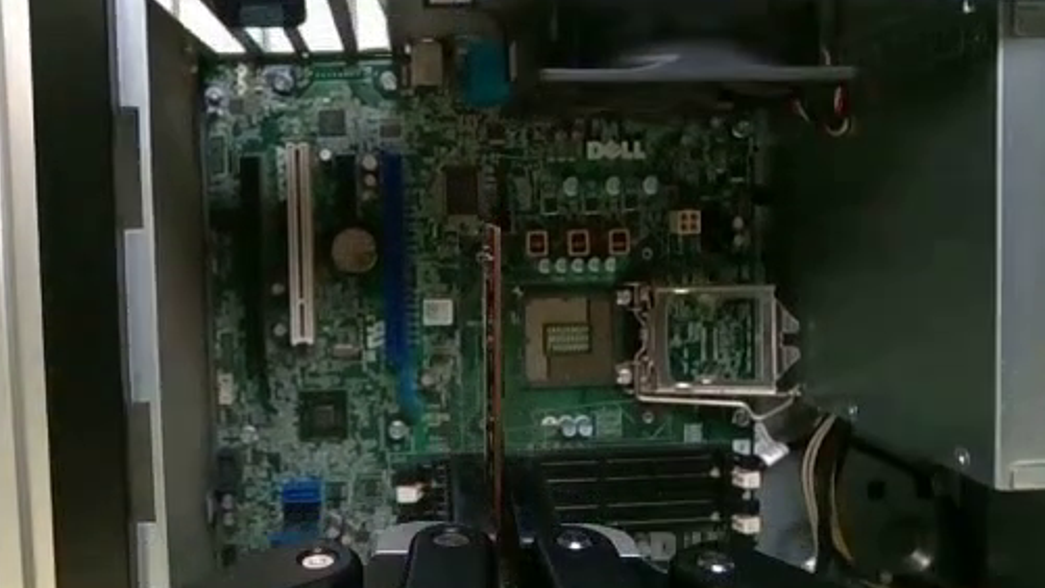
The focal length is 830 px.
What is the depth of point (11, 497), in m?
0.377
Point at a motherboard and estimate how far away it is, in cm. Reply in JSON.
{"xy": [430, 257], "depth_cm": 36.9}
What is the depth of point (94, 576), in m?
0.212
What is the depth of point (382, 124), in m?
0.364
